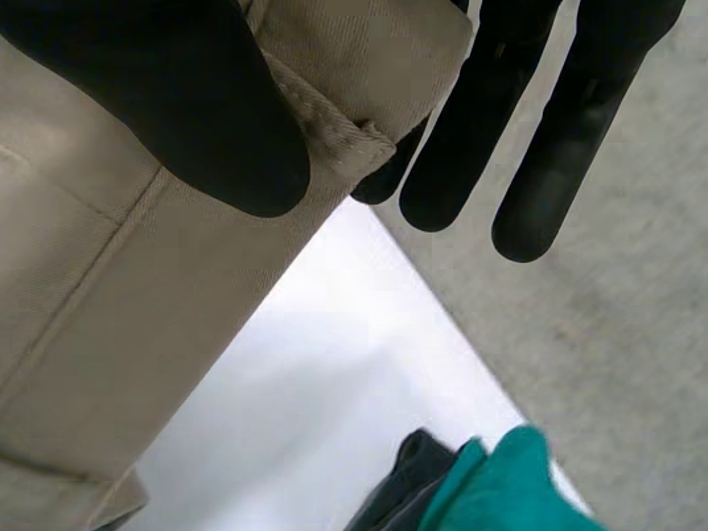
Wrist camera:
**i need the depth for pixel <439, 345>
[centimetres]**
Approximately 64.0 centimetres.

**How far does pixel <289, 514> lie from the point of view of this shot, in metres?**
Approximately 0.365 metres.

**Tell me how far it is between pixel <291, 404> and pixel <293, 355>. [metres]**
Approximately 0.047 metres.

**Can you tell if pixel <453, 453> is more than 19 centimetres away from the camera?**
Yes.

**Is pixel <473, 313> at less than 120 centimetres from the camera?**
Yes.

